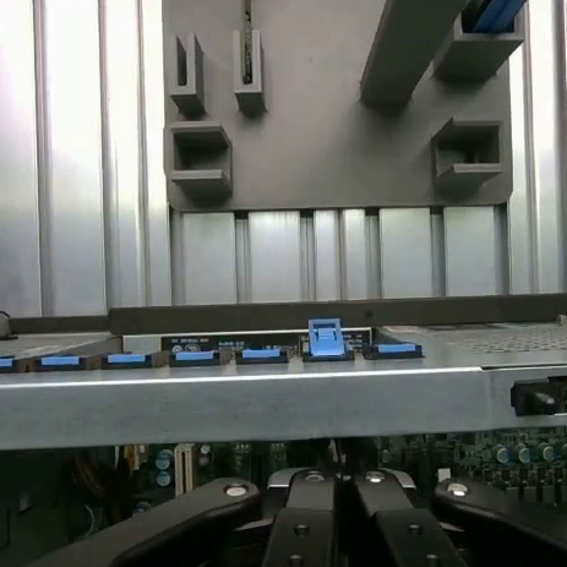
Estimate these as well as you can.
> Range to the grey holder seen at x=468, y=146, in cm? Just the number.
28.2
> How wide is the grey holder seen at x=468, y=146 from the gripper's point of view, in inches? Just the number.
1.6
